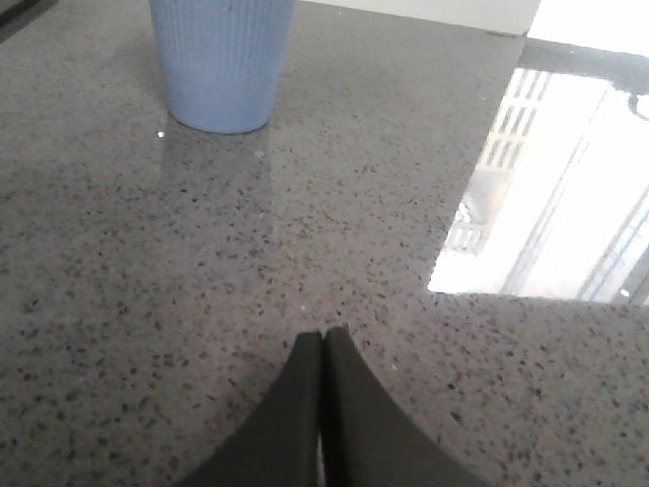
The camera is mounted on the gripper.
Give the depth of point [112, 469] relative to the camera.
122 mm
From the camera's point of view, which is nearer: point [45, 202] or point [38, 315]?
point [38, 315]
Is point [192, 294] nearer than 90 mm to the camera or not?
no
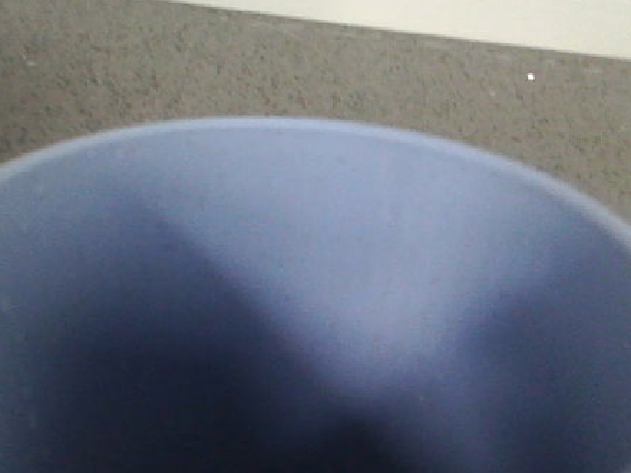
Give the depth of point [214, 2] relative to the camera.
391 mm
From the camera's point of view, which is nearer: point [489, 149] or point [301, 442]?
point [301, 442]
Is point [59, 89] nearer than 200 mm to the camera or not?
no
